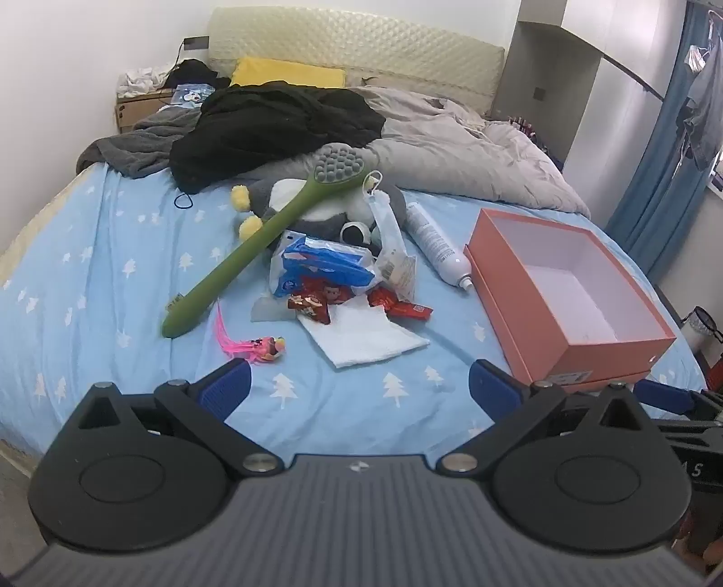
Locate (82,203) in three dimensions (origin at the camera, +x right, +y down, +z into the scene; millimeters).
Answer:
(-691, -198, 606)

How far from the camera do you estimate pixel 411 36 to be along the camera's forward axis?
5.364 ft

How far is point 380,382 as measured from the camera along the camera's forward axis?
421 mm

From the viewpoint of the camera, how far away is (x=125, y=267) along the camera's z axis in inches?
19.49

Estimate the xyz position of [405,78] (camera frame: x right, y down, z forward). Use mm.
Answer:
(276, -1273, 1805)

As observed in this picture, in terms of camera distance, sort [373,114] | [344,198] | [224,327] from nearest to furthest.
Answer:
1. [224,327]
2. [344,198]
3. [373,114]

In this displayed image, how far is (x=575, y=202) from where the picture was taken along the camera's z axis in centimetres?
103.9

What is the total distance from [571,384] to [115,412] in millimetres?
521

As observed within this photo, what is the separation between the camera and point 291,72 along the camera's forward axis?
1.624m

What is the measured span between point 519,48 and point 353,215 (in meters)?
2.094

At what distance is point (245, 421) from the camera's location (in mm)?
350

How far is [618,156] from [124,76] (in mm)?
3225

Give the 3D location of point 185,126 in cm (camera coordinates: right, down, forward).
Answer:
(-60.5, -54.4, 96.4)

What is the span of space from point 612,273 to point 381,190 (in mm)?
524

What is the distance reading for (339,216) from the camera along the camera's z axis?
0.586m

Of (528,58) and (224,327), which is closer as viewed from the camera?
(224,327)

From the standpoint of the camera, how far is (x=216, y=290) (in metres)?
0.448

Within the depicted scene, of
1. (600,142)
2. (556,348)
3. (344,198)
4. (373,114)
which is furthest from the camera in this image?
(600,142)

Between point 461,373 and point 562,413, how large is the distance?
1.281ft

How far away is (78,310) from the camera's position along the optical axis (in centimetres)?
38.4

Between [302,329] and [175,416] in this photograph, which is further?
[302,329]

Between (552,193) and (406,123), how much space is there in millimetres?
574

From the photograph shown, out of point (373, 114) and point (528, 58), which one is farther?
point (528, 58)
